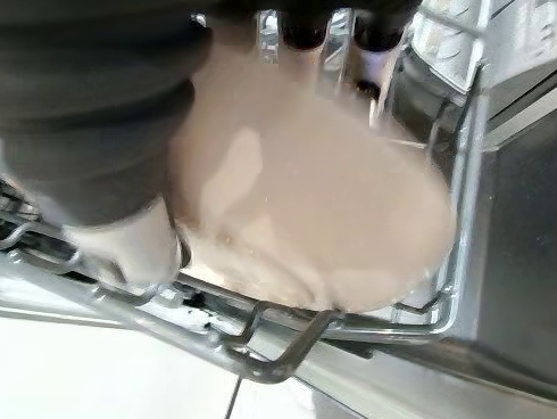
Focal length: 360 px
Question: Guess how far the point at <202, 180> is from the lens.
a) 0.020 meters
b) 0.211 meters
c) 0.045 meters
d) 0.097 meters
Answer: d) 0.097 meters

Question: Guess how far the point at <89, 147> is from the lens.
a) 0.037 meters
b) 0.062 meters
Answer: b) 0.062 meters

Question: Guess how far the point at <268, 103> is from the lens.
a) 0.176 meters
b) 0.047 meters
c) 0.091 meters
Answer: c) 0.091 meters

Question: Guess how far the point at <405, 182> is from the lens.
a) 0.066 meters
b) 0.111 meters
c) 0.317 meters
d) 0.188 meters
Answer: b) 0.111 meters

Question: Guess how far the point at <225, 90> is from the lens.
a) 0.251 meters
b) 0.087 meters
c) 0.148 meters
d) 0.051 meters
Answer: b) 0.087 meters

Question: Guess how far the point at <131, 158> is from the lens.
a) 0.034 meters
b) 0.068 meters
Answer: b) 0.068 meters

